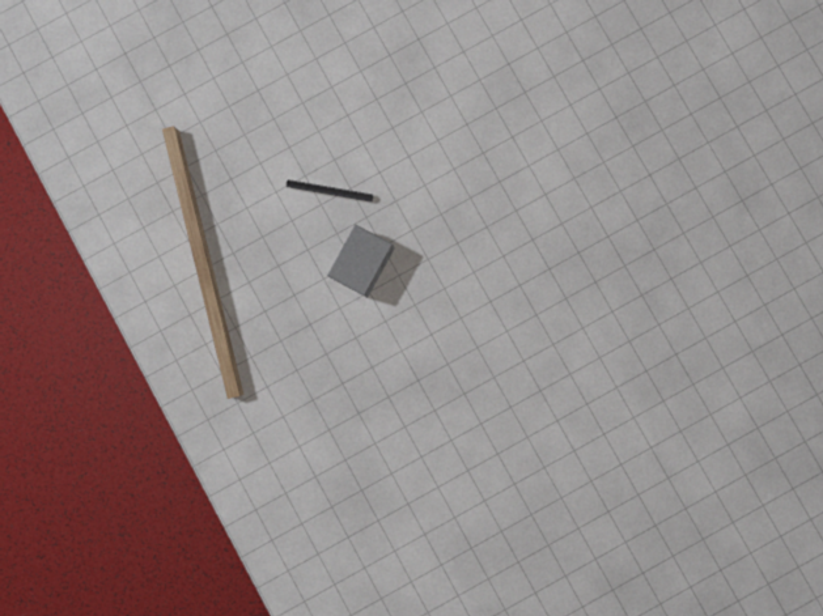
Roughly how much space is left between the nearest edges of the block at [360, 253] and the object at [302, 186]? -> around 2.4 cm
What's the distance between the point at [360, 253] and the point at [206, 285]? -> around 13.4 cm
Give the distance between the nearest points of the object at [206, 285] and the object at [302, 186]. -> around 7.8 cm
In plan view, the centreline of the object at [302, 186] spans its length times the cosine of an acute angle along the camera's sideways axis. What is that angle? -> around 10 degrees
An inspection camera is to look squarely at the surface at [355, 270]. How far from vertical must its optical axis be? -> around 0 degrees
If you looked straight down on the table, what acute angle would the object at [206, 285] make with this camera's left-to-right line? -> around 75 degrees
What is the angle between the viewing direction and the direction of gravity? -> around 4 degrees
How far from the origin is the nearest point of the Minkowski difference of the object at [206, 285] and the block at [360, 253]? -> around 9.6 cm
